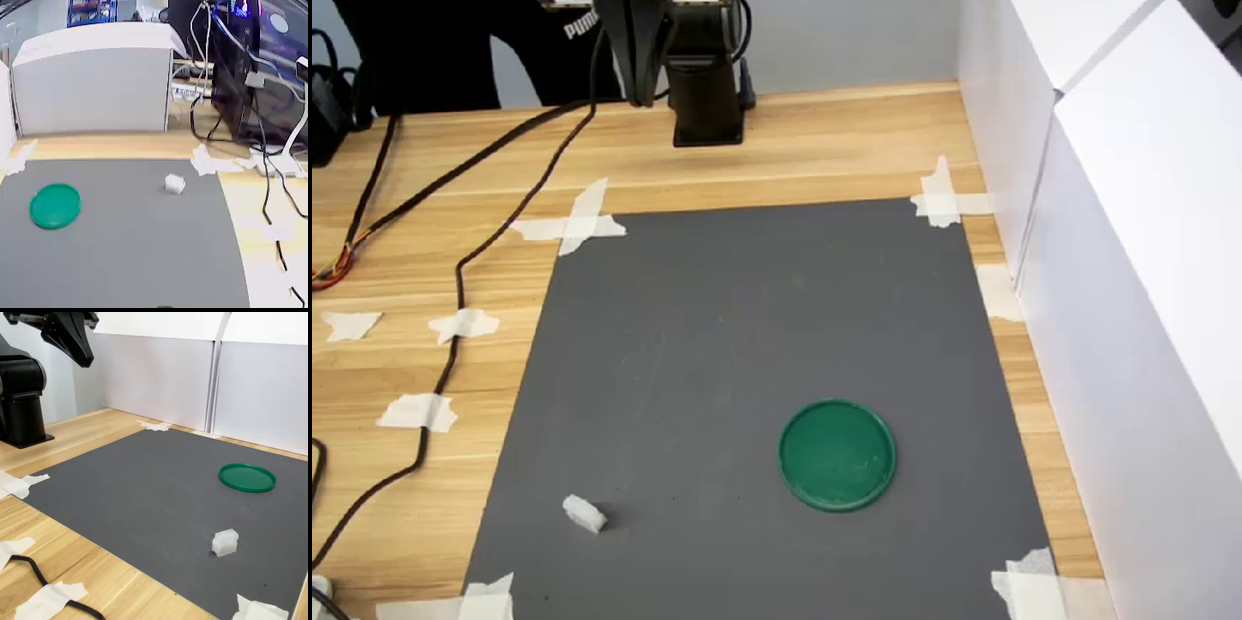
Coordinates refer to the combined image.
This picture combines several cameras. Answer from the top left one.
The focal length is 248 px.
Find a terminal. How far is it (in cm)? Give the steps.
Position in the image: (175, 183)
Endpoints: (164, 180), (185, 187)
Size in pixels = √((185 - 164)² + (187 - 180)²) = 22 px
True size ≈ 3.2 cm
Distance = focal length × true size / size in pixels = 248 × 3.2 / 22 = 36.1 cm
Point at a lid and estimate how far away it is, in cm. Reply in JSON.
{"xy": [54, 205], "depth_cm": 33.5}
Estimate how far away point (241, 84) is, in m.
0.414
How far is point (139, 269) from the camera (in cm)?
27.0
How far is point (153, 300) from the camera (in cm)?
23.9
